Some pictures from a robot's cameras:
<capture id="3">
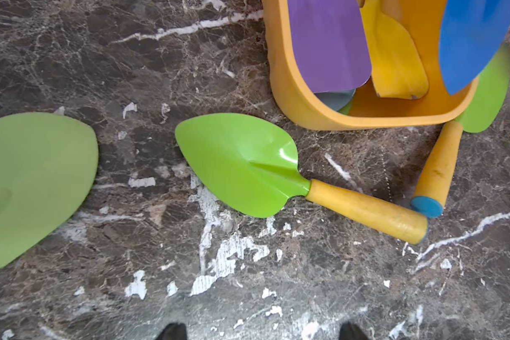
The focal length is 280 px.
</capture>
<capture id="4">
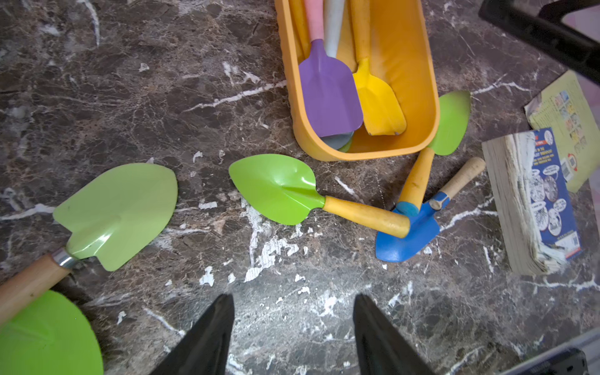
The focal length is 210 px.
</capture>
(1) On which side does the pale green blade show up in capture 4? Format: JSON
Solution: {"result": "right"}
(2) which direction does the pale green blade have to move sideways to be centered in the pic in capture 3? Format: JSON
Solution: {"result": "left"}
